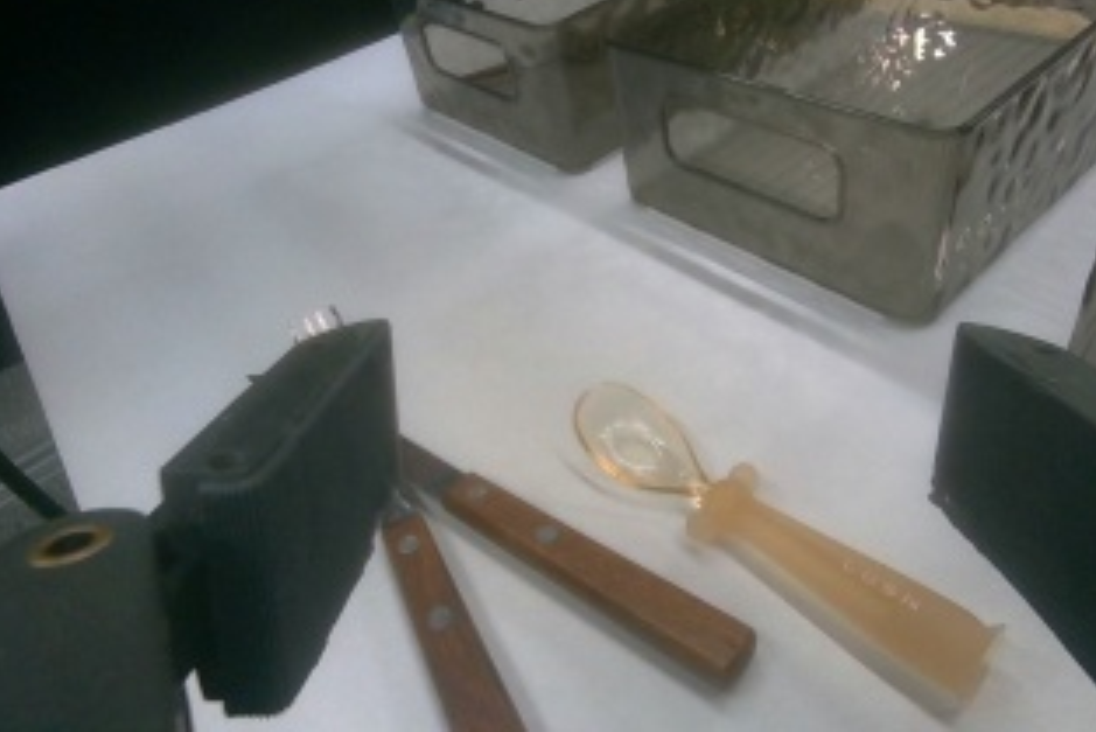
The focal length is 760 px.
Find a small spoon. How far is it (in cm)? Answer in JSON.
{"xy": [901, 625], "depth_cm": 17.7}
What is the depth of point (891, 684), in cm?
17.9
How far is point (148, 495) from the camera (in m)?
0.258
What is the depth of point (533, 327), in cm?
29.7
